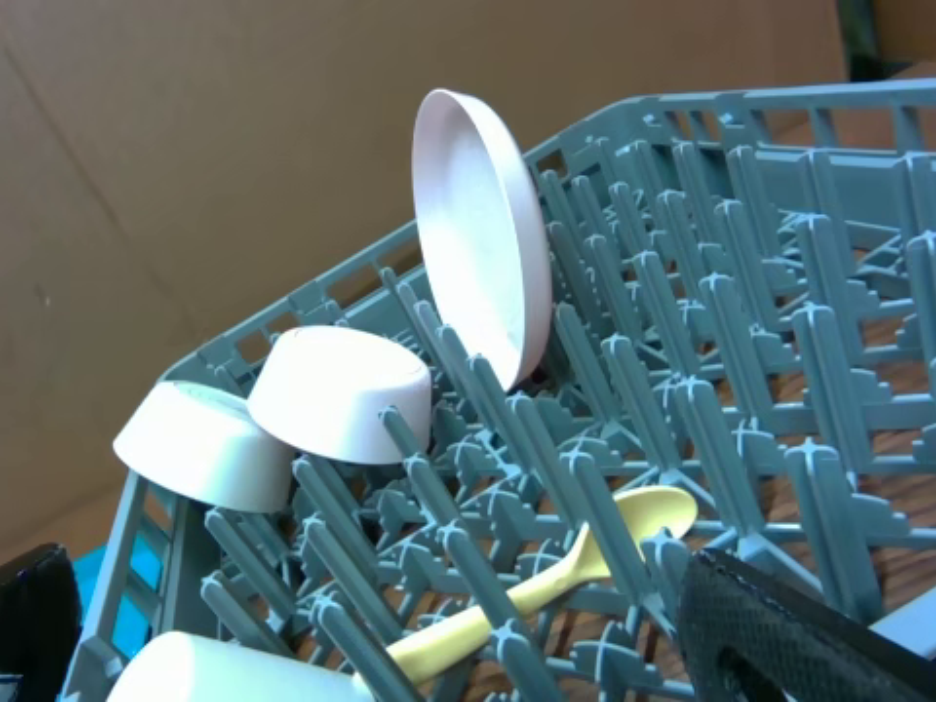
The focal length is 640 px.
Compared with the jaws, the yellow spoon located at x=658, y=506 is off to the right.
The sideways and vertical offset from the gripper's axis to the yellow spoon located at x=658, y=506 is 4.5 inches right and 3.7 inches down.
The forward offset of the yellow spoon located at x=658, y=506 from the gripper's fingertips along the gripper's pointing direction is 5.4 inches.
